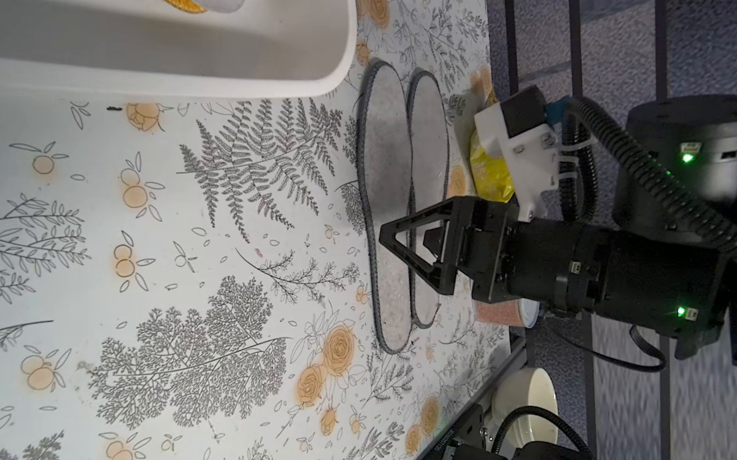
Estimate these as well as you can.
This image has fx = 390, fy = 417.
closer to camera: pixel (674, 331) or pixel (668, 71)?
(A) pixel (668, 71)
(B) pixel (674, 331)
B
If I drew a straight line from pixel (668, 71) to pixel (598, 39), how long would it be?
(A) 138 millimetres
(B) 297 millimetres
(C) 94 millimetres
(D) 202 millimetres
C
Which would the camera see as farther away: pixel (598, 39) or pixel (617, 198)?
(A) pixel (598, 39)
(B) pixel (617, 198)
A
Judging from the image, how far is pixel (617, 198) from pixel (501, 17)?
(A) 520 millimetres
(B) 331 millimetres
A
